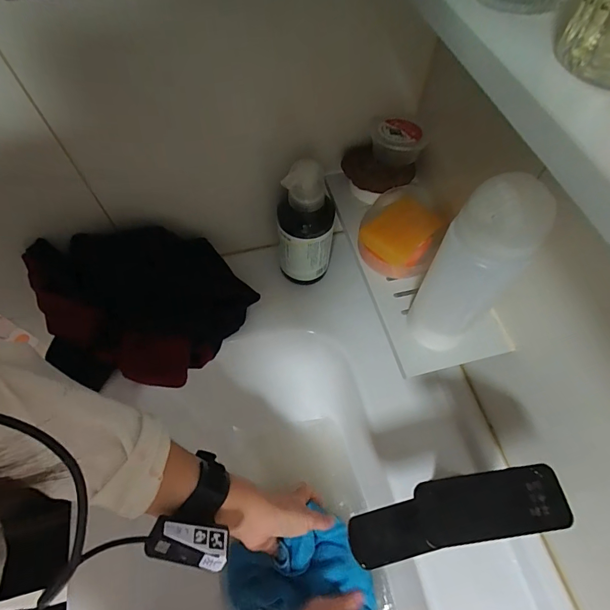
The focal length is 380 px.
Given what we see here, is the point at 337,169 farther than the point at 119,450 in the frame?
Yes

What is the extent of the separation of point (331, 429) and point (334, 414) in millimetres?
24

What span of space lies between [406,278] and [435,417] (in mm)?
183

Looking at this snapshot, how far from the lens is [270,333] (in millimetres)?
525

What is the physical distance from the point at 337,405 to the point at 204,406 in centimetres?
19.3

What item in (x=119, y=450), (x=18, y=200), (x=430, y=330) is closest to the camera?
(x=119, y=450)

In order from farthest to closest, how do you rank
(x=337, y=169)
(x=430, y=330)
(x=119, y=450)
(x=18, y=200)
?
(x=337, y=169)
(x=18, y=200)
(x=430, y=330)
(x=119, y=450)

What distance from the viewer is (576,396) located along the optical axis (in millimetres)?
364

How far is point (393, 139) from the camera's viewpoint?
429mm

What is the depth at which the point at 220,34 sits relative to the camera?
0.360 m

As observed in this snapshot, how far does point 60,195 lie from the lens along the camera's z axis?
41.6cm

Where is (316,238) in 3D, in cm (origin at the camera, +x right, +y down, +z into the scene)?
(1.5, -8.2, 46.3)

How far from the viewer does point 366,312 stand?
0.527 meters

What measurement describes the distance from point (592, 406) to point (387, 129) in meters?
0.356

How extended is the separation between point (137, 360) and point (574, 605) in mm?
545

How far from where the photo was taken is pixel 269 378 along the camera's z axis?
1.779 ft

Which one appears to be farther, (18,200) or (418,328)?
(18,200)

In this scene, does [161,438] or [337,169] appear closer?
[161,438]

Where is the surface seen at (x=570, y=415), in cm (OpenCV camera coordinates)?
(26.2, 10.9, 37.2)

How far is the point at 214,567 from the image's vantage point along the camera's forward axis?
340 mm

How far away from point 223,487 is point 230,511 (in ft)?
0.079

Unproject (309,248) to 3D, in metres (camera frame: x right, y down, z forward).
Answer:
(0.005, -0.072, 0.480)

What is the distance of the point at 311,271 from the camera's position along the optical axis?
1.731ft
